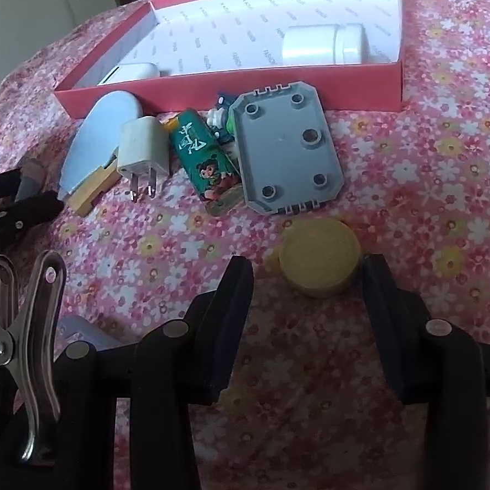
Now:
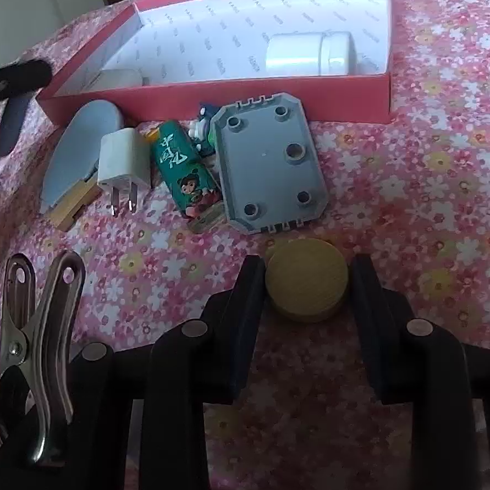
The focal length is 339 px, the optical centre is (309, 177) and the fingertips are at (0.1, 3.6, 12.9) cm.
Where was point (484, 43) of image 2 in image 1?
out of view
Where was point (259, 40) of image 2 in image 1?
[274, 35]
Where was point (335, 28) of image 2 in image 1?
[348, 21]
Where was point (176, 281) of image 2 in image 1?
[194, 262]
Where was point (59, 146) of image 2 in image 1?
[77, 136]
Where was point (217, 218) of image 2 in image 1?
[235, 200]
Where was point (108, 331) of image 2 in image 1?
[124, 312]
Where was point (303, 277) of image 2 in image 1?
[317, 253]
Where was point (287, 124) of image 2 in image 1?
[304, 111]
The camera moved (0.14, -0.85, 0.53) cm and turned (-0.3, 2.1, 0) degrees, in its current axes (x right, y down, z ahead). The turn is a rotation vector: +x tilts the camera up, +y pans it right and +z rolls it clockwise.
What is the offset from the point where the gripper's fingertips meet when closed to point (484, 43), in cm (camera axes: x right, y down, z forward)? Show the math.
Same point in image 1: out of view, so can't triangulate
Estimated depth ≈ 20.1 cm
Right of the camera ≈ 12.2 cm
Down from the camera ≈ -9.4 cm
Offset = (right, down, depth) - fingertips = (12.2, -9.4, 20.1) - (0.1, 3.6, 12.9) = (12.1, -13.0, 7.2) cm
Between the fingers? no
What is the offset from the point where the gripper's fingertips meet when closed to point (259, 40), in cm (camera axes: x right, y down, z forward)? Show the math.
Same point in image 1: (274, 35)
Lens distortion: too large to triangulate
Estimated depth ≈ 24.9 cm
Right of the camera ≈ -3.9 cm
Down from the camera ≈ -10.8 cm
Offset = (right, down, depth) - fingertips = (-3.9, -10.8, 24.9) - (0.1, 3.6, 12.9) = (-4.0, -14.4, 12.0) cm
Between the fingers? no
